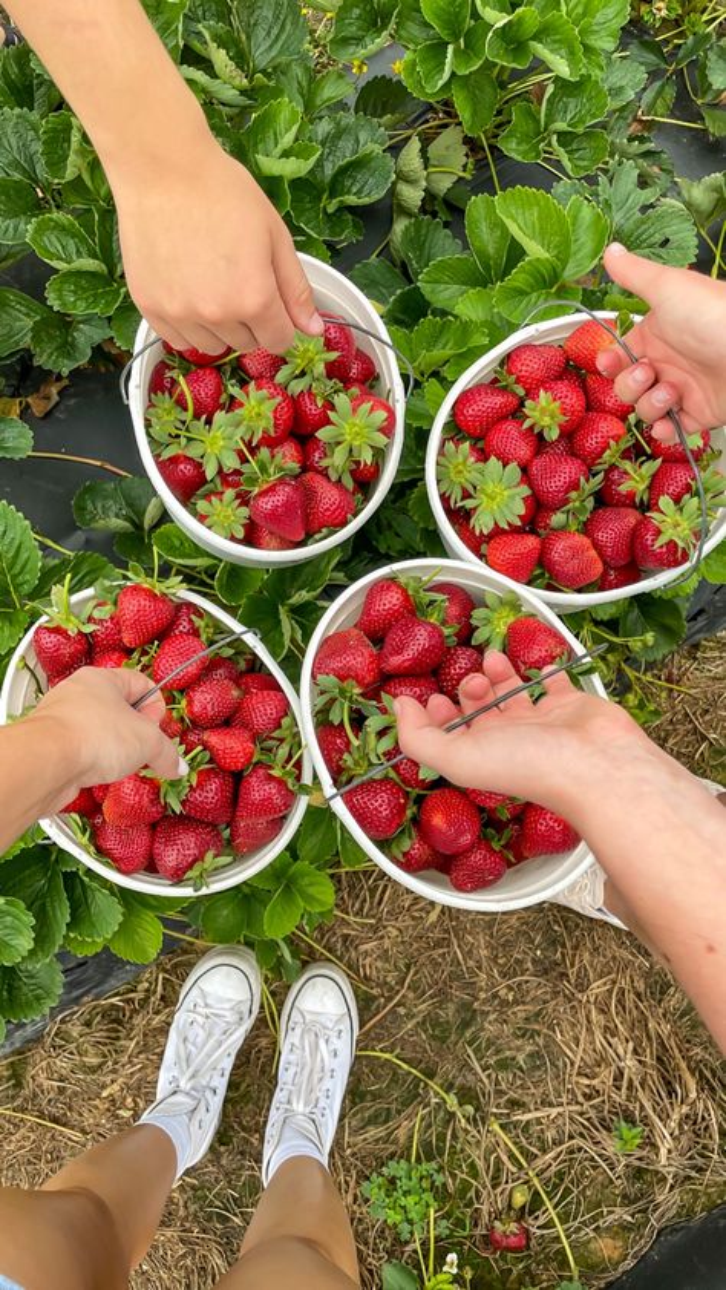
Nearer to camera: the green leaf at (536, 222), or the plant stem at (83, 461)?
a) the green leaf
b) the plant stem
a)
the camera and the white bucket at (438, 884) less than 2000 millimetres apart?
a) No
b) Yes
b)
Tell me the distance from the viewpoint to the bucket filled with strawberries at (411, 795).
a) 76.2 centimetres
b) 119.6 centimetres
a)
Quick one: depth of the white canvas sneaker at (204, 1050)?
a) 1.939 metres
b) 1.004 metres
b)
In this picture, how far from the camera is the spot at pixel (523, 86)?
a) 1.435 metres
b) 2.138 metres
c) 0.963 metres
c)
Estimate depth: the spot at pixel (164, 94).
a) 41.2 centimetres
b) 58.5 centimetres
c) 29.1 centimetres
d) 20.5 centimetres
b)
